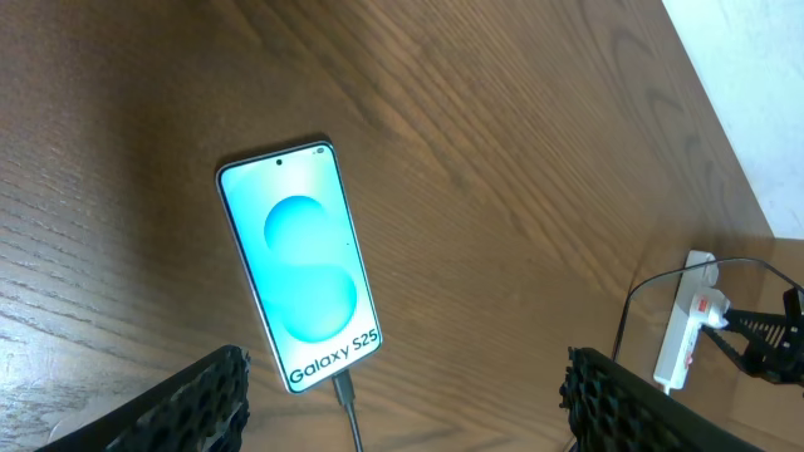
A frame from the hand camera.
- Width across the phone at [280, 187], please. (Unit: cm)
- about 6.8cm
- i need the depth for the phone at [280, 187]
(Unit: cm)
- about 23.0cm
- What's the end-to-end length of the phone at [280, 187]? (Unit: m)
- about 0.142m
